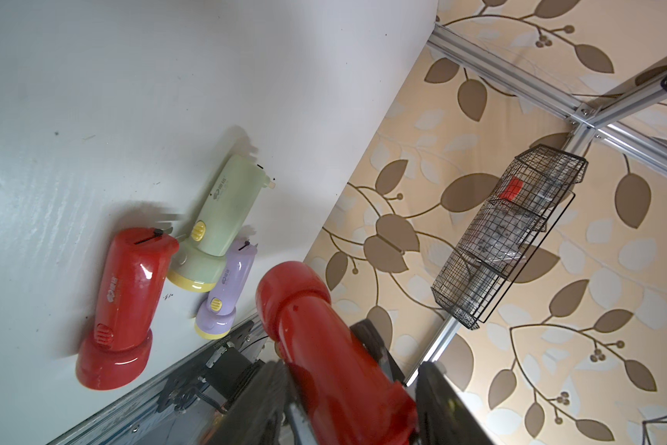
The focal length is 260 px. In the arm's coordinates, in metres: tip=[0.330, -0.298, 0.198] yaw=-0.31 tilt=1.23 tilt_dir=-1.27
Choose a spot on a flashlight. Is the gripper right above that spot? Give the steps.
Flashlight: at (323, 349)
Spot straight below the gripper: (9, 134)
Gap right in the image ≈ -0.004 m
Gap up in the image ≈ -0.026 m
Image right, in the arm's axes = (cos(yaw), sin(yaw)) = (cos(-0.31), sin(-0.31)) = (0.952, -0.305)
Image up, in the arm's axes = (-sin(yaw), cos(yaw)) = (0.305, 0.952)
Move = gap right × image right + gap up × image up = -0.004 × (0.952, -0.305) + (-0.026) × (0.305, 0.952) = (-0.012, -0.024) m
Goal = tip + move = (0.330, -0.298) + (-0.012, -0.024) = (0.318, -0.322) m
Length of the move = √((-0.012)² + (-0.024)²) = 0.027 m
Lined up (within 0.02 m)? 0.027 ≥ 0.02, so no
